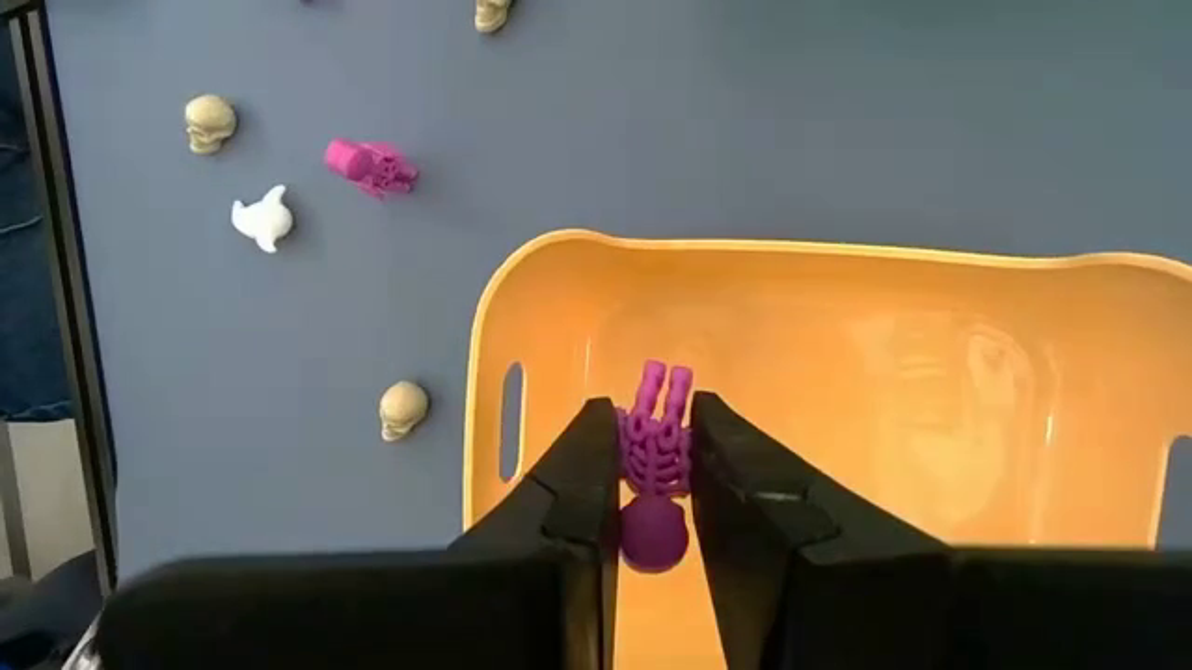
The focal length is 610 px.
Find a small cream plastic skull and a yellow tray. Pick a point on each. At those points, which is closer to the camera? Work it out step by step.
Small cream plastic skull: at (403, 401), depth ≈ 21.3 cm
Yellow tray: at (971, 378), depth ≈ 16.2 cm
Depths: 16.2 < 21.3
Answer: yellow tray
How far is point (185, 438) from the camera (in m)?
0.260
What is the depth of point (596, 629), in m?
0.063
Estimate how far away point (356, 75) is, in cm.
22.1
